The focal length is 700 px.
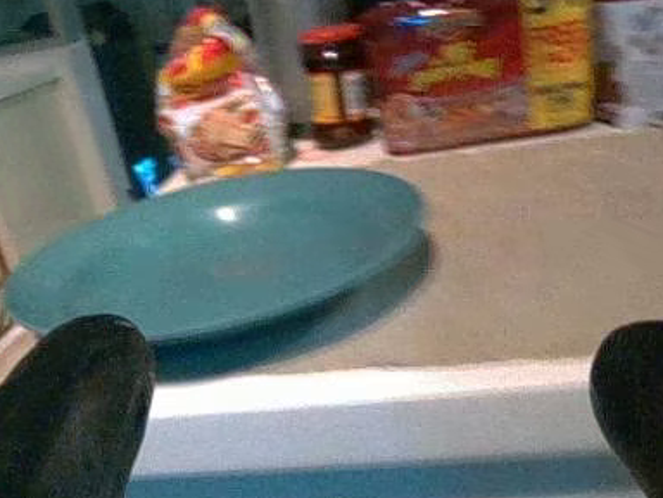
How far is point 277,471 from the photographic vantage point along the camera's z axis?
0.286 meters

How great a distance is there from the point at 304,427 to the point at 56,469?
0.216 m

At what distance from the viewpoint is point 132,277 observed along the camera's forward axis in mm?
414

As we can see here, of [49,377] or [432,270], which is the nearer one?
[49,377]

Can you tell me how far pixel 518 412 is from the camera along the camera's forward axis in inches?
10.36

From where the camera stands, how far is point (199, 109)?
1.950ft

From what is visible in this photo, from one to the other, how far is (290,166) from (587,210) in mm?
291

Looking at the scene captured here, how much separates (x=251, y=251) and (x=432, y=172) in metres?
0.165

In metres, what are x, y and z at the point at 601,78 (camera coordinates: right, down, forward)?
(0.207, -0.130, 0.550)

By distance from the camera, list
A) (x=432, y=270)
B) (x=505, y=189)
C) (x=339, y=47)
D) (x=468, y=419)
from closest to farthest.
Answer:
(x=468, y=419)
(x=432, y=270)
(x=505, y=189)
(x=339, y=47)

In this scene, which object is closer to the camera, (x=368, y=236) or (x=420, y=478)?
(x=420, y=478)

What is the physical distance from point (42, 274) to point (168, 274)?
0.231 feet

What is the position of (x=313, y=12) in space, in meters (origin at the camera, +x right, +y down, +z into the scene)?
(-0.017, -0.216, 0.660)

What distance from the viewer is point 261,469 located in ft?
0.941

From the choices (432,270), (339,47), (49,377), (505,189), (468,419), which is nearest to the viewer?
(49,377)

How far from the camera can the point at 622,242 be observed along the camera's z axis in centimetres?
36.3

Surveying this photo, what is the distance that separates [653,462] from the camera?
0.287ft

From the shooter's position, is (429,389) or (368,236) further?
(368,236)

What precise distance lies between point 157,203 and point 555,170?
0.880ft

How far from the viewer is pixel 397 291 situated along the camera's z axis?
35.4 cm

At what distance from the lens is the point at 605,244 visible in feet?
1.200

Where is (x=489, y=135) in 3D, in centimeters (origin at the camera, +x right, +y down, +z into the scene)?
(12.6, -9.0, 56.7)

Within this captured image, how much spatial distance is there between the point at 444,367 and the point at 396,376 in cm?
2.0
